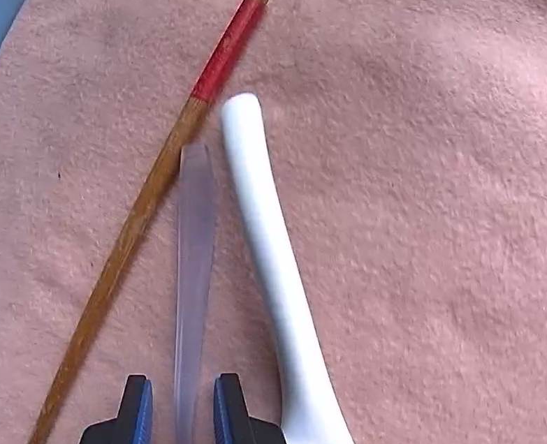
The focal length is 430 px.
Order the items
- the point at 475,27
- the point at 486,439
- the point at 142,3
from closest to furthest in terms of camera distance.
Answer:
1. the point at 486,439
2. the point at 475,27
3. the point at 142,3

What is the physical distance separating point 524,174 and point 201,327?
4.29 inches

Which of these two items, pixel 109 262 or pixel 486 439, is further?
pixel 109 262

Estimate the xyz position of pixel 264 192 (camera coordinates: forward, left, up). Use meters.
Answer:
(0.120, 0.002, 0.008)

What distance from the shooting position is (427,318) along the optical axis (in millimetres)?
113

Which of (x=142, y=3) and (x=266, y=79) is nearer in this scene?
(x=266, y=79)

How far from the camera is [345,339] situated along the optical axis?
11.6 centimetres

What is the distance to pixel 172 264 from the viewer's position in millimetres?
131

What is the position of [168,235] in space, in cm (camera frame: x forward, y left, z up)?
(13.3, 3.3, -0.4)

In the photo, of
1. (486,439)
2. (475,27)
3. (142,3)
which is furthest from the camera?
(142,3)

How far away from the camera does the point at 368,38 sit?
0.131 m

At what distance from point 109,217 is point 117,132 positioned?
31 mm

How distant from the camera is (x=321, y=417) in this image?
0.107m

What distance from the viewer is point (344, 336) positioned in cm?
11.6

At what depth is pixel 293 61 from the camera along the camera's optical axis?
134mm

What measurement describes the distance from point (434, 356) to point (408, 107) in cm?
7.2

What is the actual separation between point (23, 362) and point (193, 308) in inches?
2.95

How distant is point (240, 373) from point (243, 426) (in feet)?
0.096

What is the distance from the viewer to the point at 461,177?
4.65 inches

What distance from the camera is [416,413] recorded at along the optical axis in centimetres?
10.8

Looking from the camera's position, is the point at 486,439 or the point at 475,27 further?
the point at 475,27

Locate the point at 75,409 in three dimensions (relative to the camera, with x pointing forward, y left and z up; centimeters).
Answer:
(12.8, 6.8, -6.5)
